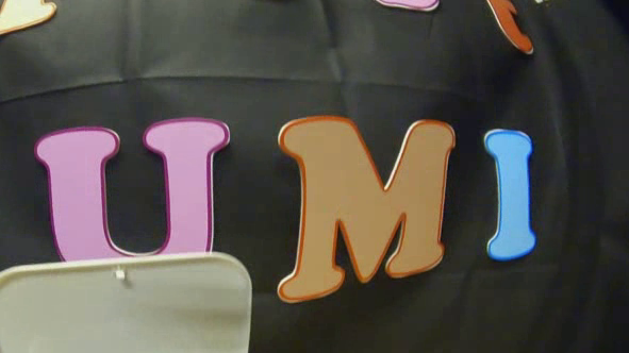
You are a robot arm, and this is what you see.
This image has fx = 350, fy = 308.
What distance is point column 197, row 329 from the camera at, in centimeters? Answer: ~19.6 cm
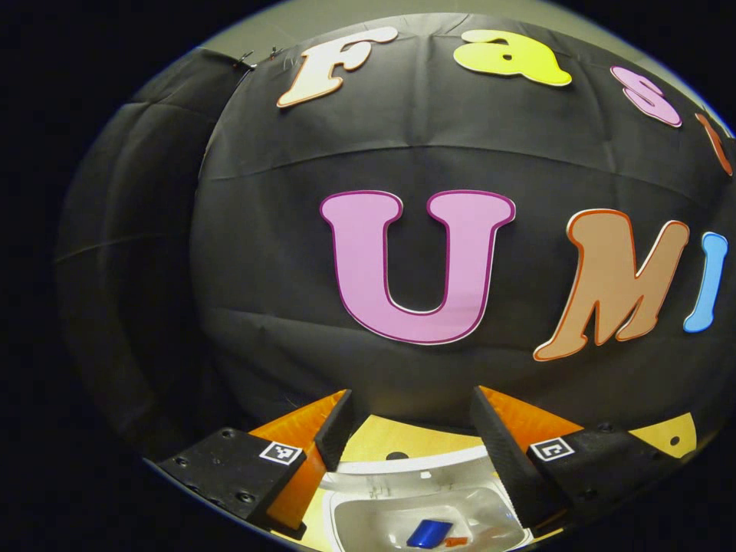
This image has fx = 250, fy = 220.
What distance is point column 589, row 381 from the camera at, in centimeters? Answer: ~28.8 cm
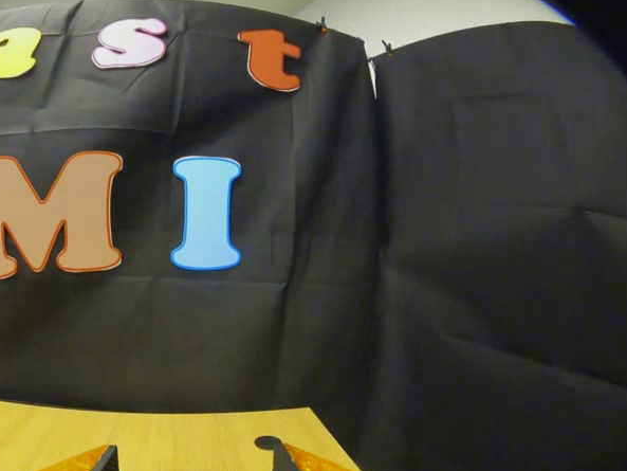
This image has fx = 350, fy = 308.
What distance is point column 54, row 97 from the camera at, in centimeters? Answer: ~61.6 cm
